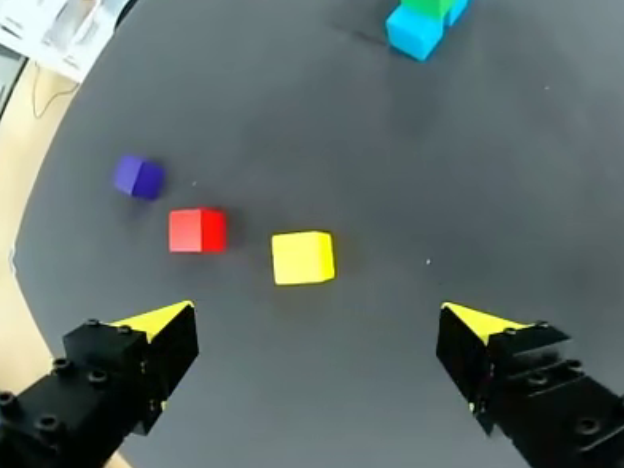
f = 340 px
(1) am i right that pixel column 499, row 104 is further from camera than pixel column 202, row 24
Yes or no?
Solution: No.
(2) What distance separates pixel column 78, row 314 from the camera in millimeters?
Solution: About 305 millimetres from the camera.
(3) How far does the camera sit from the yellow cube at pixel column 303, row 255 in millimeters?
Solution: Roughly 197 millimetres from the viewpoint.
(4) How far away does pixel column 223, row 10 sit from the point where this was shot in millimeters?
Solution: Close to 264 millimetres.
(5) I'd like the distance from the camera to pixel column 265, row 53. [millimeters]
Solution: The depth is 246 millimetres.
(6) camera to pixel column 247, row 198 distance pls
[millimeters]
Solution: Somewhere near 244 millimetres.
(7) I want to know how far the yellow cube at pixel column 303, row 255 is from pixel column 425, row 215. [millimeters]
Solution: About 81 millimetres.
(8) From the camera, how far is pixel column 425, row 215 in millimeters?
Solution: It's about 205 millimetres away.
